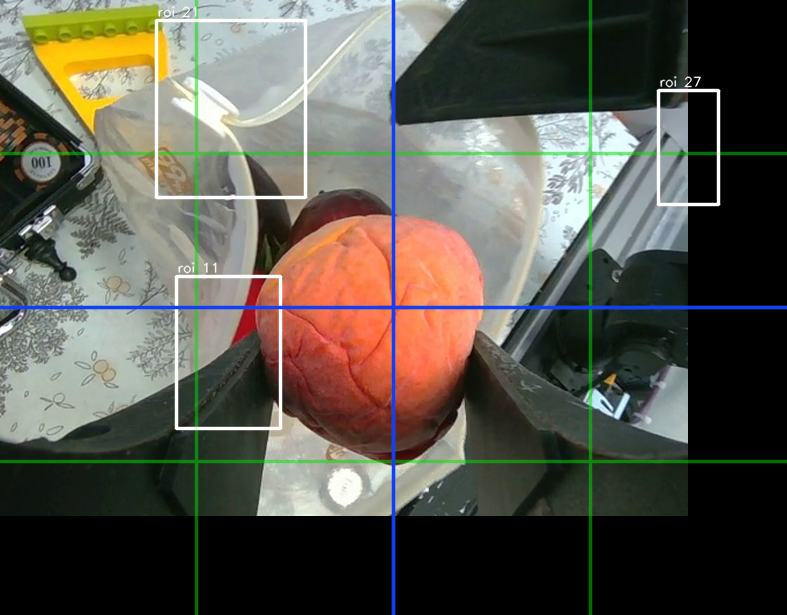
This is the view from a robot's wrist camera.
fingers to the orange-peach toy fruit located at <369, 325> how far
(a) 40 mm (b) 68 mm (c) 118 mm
a
